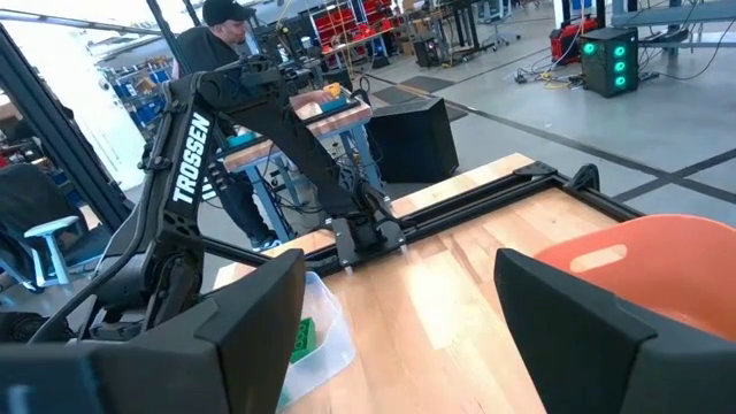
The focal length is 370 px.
depth of point column 700, row 28: 116.2 in.
depth of point column 691, row 79: 110.4 in.
depth of point column 713, row 328: 14.0 in.
depth of point column 229, row 395: 2.5 in.
depth of point column 75, row 127: 20.3 in.
